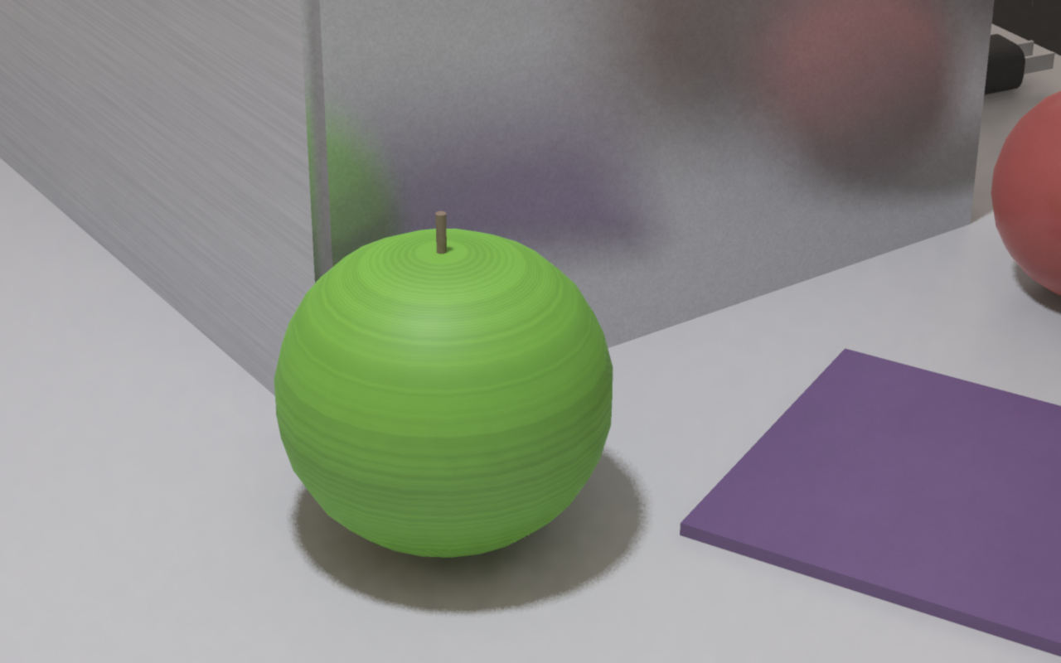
(1) I need to know: is point (18,66) nearer the camera than point (679,94) is? Write 1 for yes and 0 for no.
Solution: 0
(2) So which is further, point (810,299) or point (495,386)?
Solution: point (810,299)
(3) How much distance separates the camera from point (102,618) in cm? Just the number.
Solution: 52.2
(4) What is the distance between the camera and point (369,6) in cm? Just the number.
Solution: 54.2
(5) How far does the camera sit from point (745,38) in cm? Just the number.
Solution: 62.0
